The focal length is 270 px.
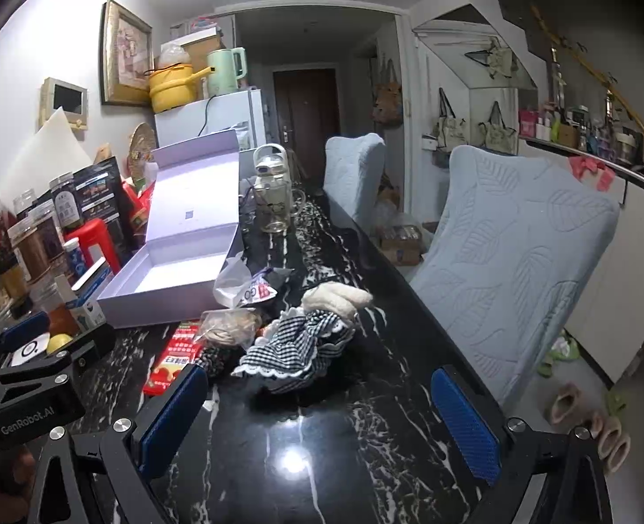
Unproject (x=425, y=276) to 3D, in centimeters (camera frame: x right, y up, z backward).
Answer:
(26.2, -3.3, -65.3)

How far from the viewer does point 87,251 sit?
371mm

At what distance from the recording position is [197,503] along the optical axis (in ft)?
0.442

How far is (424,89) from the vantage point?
67.15 inches

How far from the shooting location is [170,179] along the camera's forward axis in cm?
57.4

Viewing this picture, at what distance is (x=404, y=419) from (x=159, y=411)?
0.683 ft

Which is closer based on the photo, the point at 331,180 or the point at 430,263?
the point at 430,263

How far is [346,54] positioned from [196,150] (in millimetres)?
3447

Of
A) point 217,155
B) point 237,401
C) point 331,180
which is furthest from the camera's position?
point 331,180

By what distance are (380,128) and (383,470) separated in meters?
3.069

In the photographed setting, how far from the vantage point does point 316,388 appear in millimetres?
247

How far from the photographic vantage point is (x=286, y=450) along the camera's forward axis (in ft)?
0.611

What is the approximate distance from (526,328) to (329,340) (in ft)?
1.253

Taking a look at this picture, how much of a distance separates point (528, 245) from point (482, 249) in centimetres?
11.3

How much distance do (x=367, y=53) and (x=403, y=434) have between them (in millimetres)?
3535

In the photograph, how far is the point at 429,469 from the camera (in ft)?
0.515

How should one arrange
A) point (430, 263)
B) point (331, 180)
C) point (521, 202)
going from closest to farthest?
point (521, 202) < point (430, 263) < point (331, 180)

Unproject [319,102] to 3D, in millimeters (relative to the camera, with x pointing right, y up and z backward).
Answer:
(-38, 2383, -3565)

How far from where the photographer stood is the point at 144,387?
235mm

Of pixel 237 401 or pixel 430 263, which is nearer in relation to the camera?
pixel 237 401

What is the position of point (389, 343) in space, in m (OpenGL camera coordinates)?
(0.078, -0.093, -0.294)

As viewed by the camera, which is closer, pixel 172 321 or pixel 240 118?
pixel 172 321

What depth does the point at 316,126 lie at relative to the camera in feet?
12.237
